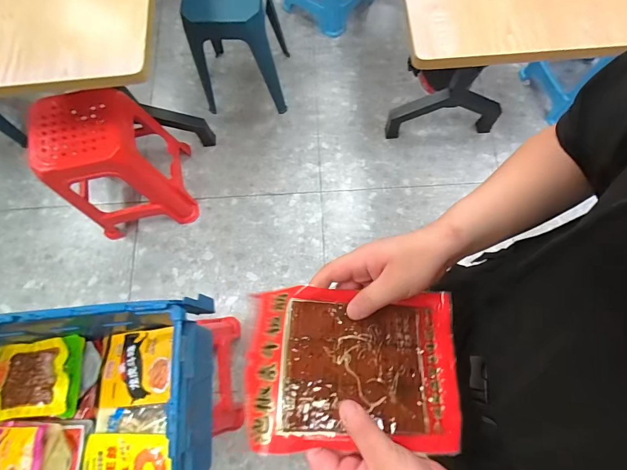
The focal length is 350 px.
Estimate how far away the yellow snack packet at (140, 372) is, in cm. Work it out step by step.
Edges: (135, 330), (135, 406)
Real size ≈ 17.4 cm
Size in the image = 406 - 330 = 76 px
Depth = focal length · real size / size in the image = 350 · 17.4 / 76 = 80.1 cm
